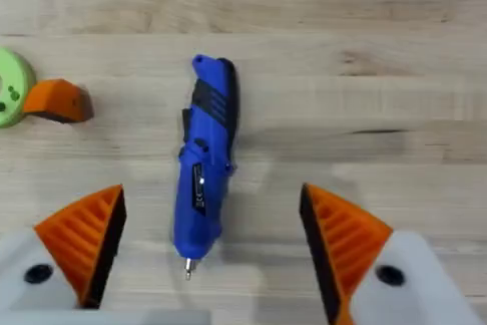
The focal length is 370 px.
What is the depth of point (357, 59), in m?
0.384
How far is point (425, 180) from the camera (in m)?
0.384
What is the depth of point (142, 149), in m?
0.399
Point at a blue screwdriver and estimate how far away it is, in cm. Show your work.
Position in the image: (210, 118)
Endpoints: (198, 261), (214, 60)
Span in the image = √((214 − 198)² + (261 − 60)²) = 202 px
Actual span ≈ 19.8 cm
Distance = focal length × actual span / span in the image = 370 × 19.8 / 202 = 36.3 cm
